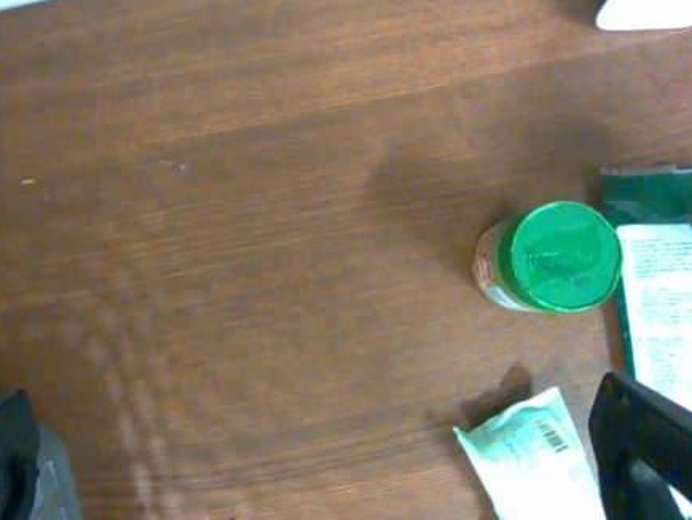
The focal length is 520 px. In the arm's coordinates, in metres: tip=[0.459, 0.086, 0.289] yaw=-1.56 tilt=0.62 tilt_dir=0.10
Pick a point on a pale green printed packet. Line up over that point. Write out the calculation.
Pale green printed packet: pixel (525, 449)
Going straight down, the gripper lands at: (324, 342)
Error right in the image ≈ 0.132 m
Error up in the image ≈ -0.066 m
Image right, in the arm's axes = (cos(yaw), sin(yaw)) = (cos(-1.56), sin(-1.56)) = (0.011, -1.000)
Image up, in the arm's axes = (-sin(yaw), cos(yaw)) = (1.000, 0.011)
Move = error right * image right + error up * image up = 0.132 * (0.011, -1.000) + (-0.066) * (1.000, 0.011) = (-0.065, -0.133) m
Target = tip + move = (0.459, 0.086) + (-0.065, -0.133) = (0.394, -0.047) m
Distance to move = sqrt((-0.065)^2 + (-0.133)^2) = 0.148 m
Already lined up (within 0.02 m)? 0.148 >= 0.02, so no
